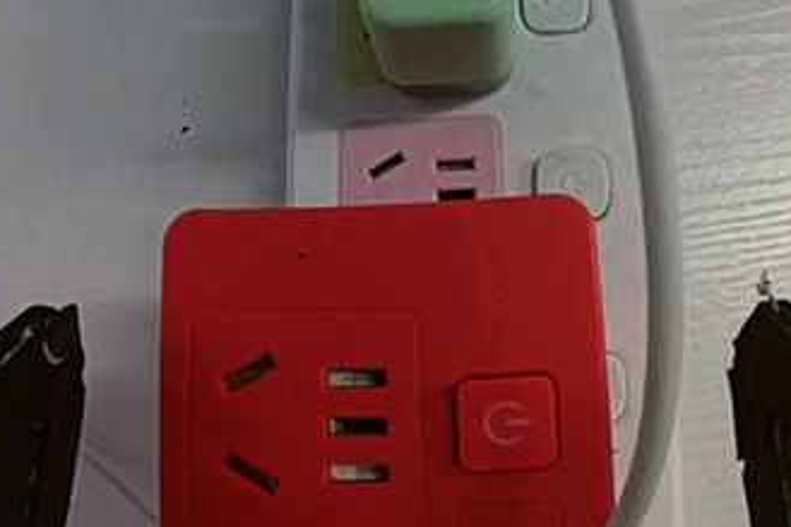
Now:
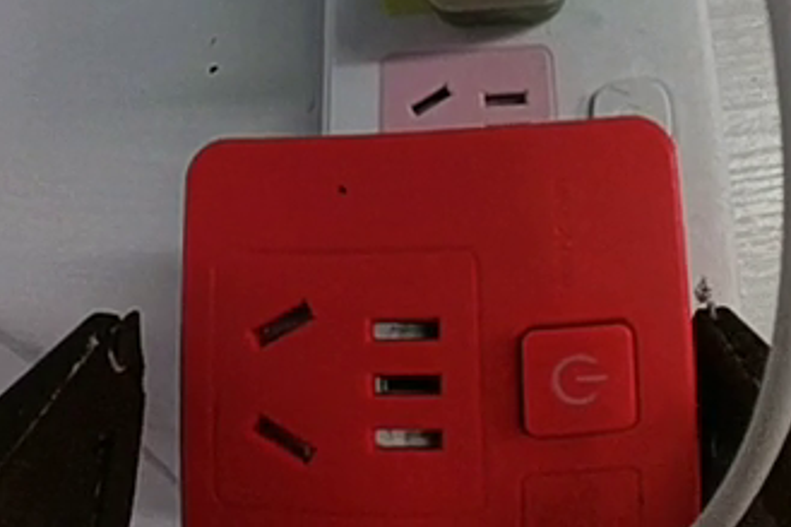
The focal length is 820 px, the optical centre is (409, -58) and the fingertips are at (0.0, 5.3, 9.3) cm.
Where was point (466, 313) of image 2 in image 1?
[409, 365]
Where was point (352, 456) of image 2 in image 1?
[310, 487]
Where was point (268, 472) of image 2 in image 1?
[237, 502]
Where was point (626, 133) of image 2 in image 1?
[552, 210]
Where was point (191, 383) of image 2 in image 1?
[168, 423]
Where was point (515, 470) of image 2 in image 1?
[452, 501]
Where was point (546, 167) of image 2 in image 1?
[480, 240]
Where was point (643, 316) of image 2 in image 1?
[564, 370]
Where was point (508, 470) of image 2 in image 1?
[446, 501]
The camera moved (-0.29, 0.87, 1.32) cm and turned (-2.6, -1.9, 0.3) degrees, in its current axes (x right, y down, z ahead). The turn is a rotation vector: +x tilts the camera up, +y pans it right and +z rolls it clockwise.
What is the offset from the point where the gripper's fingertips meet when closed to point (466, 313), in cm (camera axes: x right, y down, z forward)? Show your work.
Match in image 1: (409, 365)
Lens distortion: too large to triangulate
Depth ~ 8.3 cm
Right of the camera ~ 0.6 cm
Down from the camera ~ 4.1 cm
Offset = (right, down, depth) - fingertips = (0.6, 4.1, 8.3) - (0.0, 5.3, 9.3) = (0.6, -1.2, -1.0) cm
Is that point where the fingertips would close? maybe
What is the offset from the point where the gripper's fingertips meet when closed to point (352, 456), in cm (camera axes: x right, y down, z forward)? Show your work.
Match in image 1: (310, 487)
Lens distortion: too large to triangulate
Depth ~ 7.8 cm
Right of the camera ~ -0.6 cm
Down from the camera ~ 5.6 cm
Offset = (right, down, depth) - fingertips = (-0.6, 5.6, 7.8) - (0.0, 5.3, 9.3) = (-0.6, 0.3, -1.5) cm
Is that point where the fingertips would close? yes
